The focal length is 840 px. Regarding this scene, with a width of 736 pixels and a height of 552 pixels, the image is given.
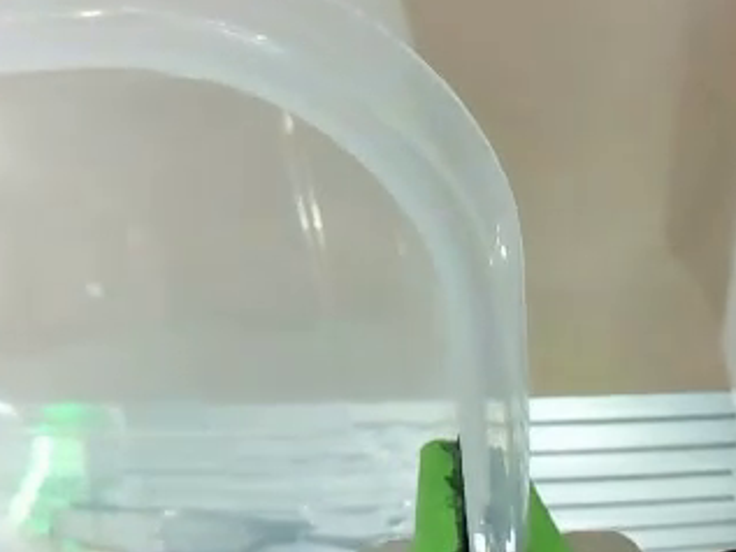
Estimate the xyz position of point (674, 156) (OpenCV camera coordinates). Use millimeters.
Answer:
(122, -49, 320)

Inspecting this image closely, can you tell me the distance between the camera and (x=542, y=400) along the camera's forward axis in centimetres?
39.1

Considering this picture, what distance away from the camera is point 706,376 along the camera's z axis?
0.378 m

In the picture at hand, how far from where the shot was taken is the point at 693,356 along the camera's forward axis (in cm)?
37.2

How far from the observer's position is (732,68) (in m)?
0.298

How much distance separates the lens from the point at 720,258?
13.55 inches

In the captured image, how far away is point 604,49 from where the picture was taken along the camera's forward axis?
11.78 inches

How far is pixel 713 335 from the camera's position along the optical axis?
0.365 meters

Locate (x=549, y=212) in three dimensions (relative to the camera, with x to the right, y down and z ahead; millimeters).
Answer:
(73, -26, 337)

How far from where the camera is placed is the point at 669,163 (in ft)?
1.055

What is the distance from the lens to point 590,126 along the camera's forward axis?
316 millimetres
